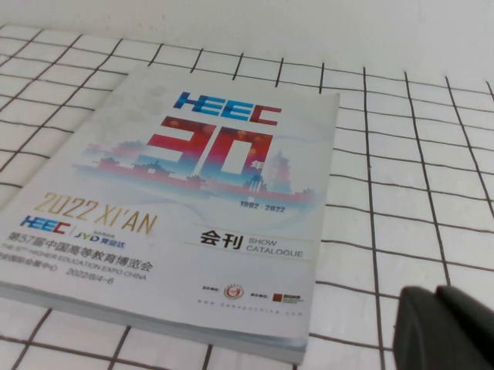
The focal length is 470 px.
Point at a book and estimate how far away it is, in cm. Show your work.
Location: (170, 221)
Edges: (28, 183), (320, 230)
Size in pixels = sqrt((320 - 28)**2 + (230 - 183)**2) = 296 px
Physical size ~ 21.6 cm
Distance = focal length * physical size / size in pixels = 470 * 21.6 / 296 = 34.3 cm
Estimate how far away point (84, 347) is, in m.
0.265
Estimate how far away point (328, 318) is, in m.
0.293
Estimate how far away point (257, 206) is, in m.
0.349
